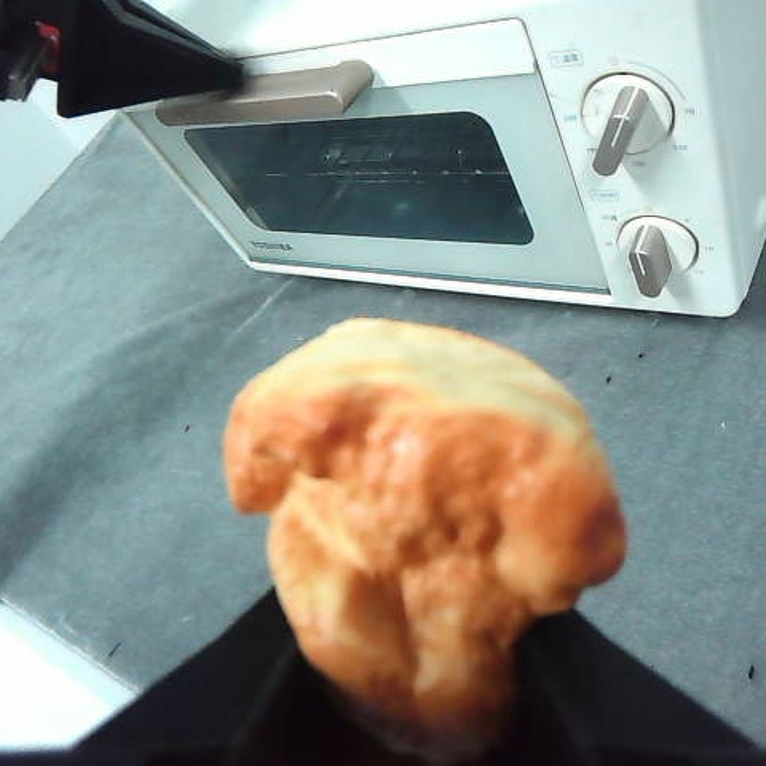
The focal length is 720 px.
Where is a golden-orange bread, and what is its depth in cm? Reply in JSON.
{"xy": [431, 474], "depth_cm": 7.7}
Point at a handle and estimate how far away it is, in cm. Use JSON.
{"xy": [324, 91], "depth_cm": 32.3}
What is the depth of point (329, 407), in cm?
8.1
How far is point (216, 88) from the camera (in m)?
0.37
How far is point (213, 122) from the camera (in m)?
0.39
